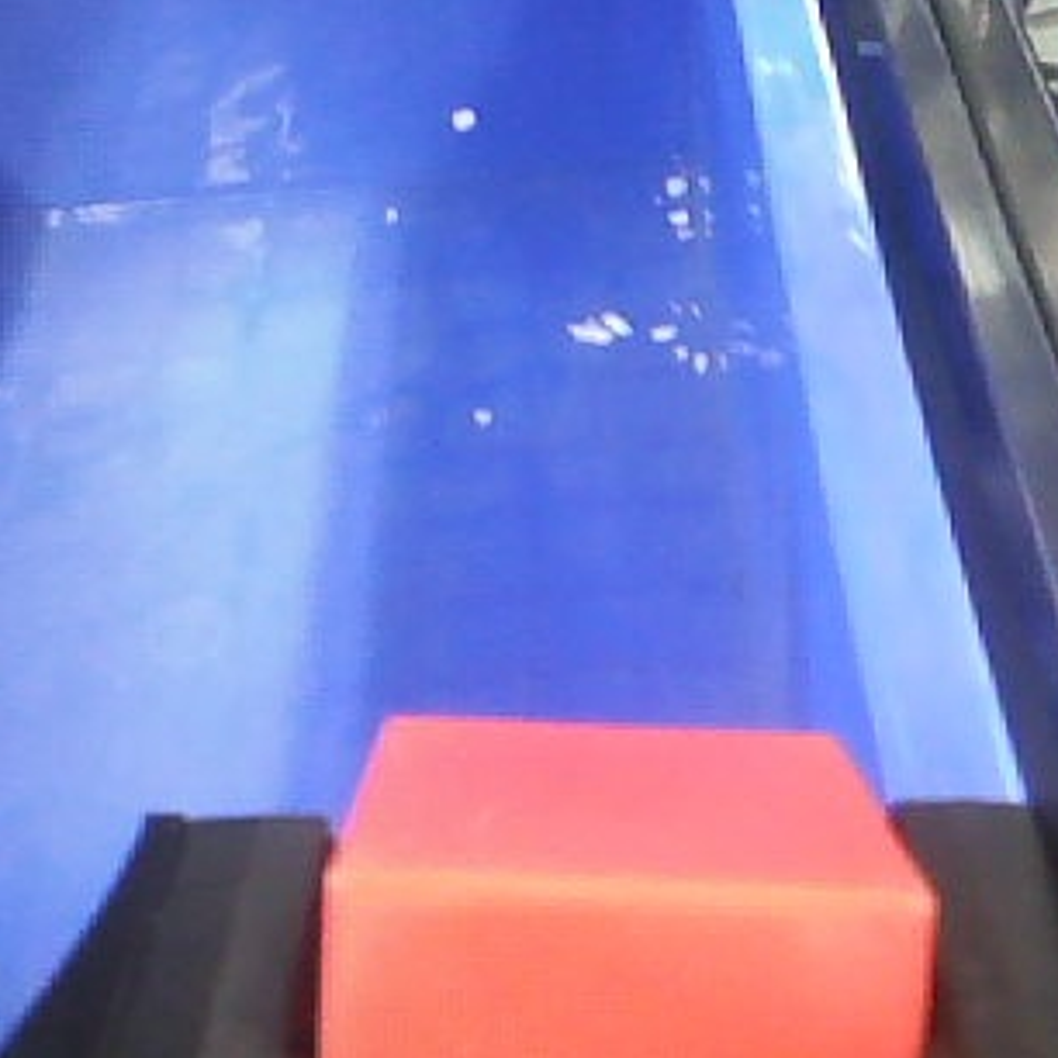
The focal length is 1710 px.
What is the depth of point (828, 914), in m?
0.097
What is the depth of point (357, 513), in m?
0.503
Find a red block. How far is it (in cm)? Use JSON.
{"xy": [627, 1021], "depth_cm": 9.6}
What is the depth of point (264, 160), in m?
0.617
